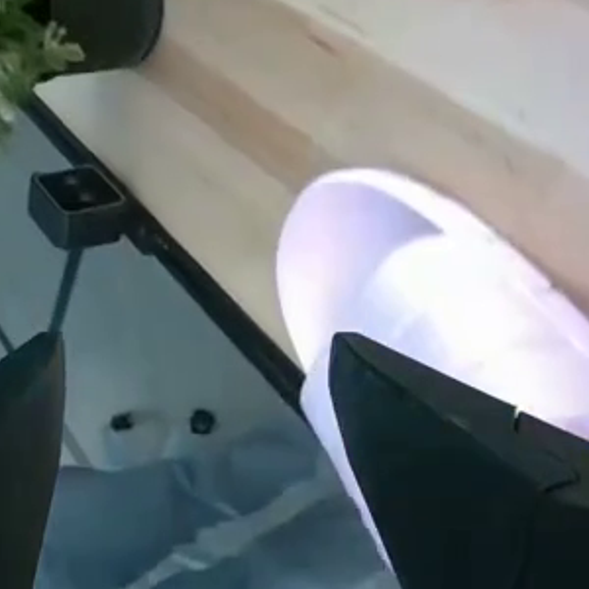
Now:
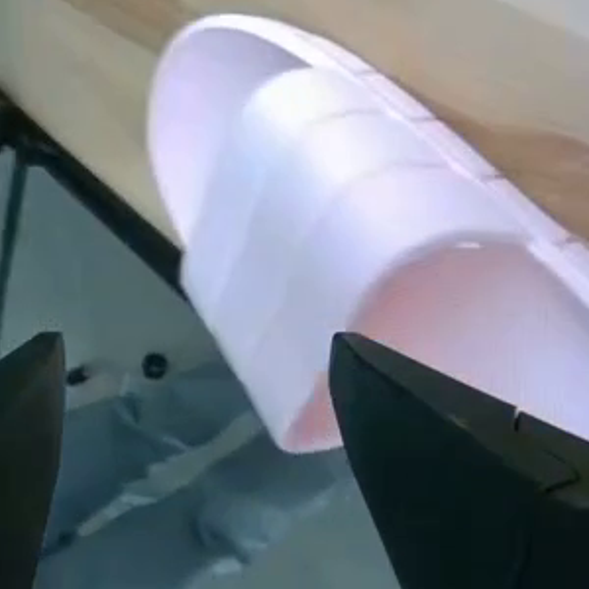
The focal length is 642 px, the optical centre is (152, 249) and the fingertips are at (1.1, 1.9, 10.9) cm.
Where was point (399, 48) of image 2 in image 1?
[528, 220]
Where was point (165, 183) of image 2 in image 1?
[290, 312]
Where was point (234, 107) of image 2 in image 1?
[366, 258]
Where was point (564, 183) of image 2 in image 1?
out of view
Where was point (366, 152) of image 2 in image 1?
[497, 327]
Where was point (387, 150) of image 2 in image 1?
[517, 327]
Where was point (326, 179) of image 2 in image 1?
[455, 350]
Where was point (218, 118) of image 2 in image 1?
[349, 262]
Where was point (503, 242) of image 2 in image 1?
out of view
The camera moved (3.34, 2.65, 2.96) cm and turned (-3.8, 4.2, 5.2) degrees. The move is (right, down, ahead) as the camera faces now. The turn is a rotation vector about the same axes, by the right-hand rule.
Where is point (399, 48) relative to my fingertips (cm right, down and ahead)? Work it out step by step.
Same point in image 1: (528, 220)
Lens distortion: small
With the camera's turn undone = (528, 220) rotated by (3.8, -4.2, -5.2) degrees = (464, 148)
Disparity in y = 148 - 48 = 100 px
Pixels from centre = 148 - 249 = -101 px
Depth = (focal length * move down - pixels from centre * move ahead) / disparity = (642 * 2.65 - (-101) * 2.96) / 100 = (1701.3 - (-298.96)) / 100 = 2000.26 / 100 = 20.0 cm
Right of the camera = (x - centre x) * depth / focal length = (399 - 152) * 20.0 / 642 = 7.7 cm
Down from the camera = (y - centre y) * depth / focal length = (48 - 249) * 20.0 / 642 = -6.3 cm
Offset = (right, down, depth) - fingertips = (7.7, -6.3, 20.0) - (1.1, 1.9, 10.9) = (6.6, -8.2, 9.1) cm
If I closed now, would that point be between the fingertips? no
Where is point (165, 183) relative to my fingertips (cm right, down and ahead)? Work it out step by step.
Same point in image 1: (290, 312)
Lens distortion: small
With the camera's turn undone = (290, 312) rotated by (3.8, -4.2, -5.2) degrees = (244, 258)
Disparity in x = 244 - 165 = 79 px
Pixels from centre = 244 - 152 = 92 px
Depth = (focal length * move right - pixels from centre * move ahead) / disparity = (642 * 3.34 - 92 * 2.96) / 79 = (2144.28 - 272.32) / 79 = 1871.96 / 79 = 23.7 cm
Right of the camera = (x - centre x) * depth / focal length = (165 - 152) * 23.7 / 642 = 0.5 cm
Down from the camera = (y - centre y) * depth / focal length = (183 - 249) * 23.7 / 642 = -2.4 cm
Offset = (right, down, depth) - fingertips = (0.5, -2.4, 23.7) - (1.1, 1.9, 10.9) = (-0.6, -4.3, 12.8) cm
If I closed now, would that point be between the fingertips? no
